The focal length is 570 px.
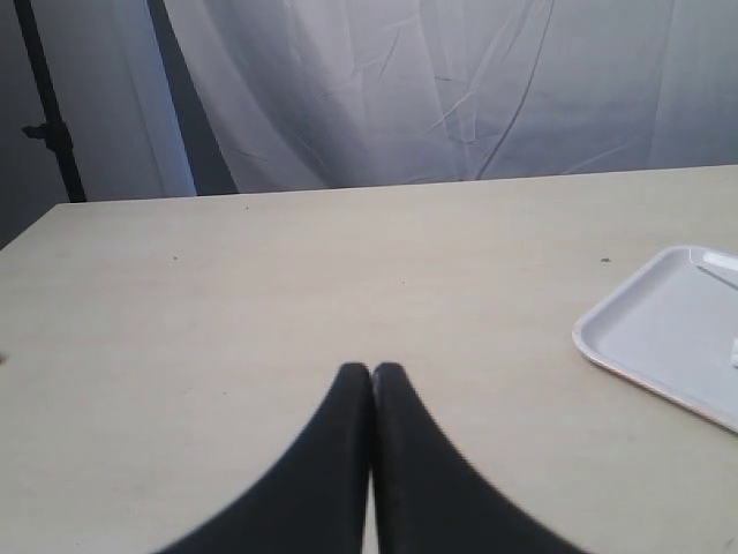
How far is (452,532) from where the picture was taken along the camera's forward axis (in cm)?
6.2

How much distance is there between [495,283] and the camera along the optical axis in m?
0.482

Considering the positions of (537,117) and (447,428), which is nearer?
(447,428)

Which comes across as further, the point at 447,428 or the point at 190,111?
the point at 190,111

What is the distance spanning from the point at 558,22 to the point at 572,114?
11.9 centimetres

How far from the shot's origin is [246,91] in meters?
0.797

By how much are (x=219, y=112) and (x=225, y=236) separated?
29.8cm

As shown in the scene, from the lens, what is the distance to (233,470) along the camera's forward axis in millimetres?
333

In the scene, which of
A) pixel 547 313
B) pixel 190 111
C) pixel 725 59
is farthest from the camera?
pixel 190 111

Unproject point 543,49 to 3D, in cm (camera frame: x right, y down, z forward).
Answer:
(22.2, -25.4, 72.2)

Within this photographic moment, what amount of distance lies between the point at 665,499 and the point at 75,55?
3.124ft

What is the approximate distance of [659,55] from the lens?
0.713 meters

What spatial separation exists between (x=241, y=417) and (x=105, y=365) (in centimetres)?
12.8

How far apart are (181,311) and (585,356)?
1.041 ft

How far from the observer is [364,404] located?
0.318 ft

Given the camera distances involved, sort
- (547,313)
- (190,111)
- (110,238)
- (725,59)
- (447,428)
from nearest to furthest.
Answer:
(447,428) < (547,313) < (110,238) < (725,59) < (190,111)

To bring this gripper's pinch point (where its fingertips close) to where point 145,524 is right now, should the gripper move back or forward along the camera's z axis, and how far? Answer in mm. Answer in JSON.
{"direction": "forward", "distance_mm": 188}

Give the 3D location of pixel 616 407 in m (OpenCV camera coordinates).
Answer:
(0.154, 0.097, 0.354)

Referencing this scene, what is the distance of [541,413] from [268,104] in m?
0.590

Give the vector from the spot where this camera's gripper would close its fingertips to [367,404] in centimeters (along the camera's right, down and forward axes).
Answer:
(-0.2, -0.6, -2.3)

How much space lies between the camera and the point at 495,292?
470 mm

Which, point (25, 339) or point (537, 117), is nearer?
point (25, 339)

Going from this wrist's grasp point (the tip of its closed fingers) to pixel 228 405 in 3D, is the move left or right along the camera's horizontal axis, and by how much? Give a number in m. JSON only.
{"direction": "left", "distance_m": 0.094}

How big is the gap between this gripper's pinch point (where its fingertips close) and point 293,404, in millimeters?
268

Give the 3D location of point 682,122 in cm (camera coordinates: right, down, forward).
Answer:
(41.2, -16.7, 75.2)

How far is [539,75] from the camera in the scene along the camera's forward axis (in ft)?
2.419

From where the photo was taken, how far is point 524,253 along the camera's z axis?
20.57 inches
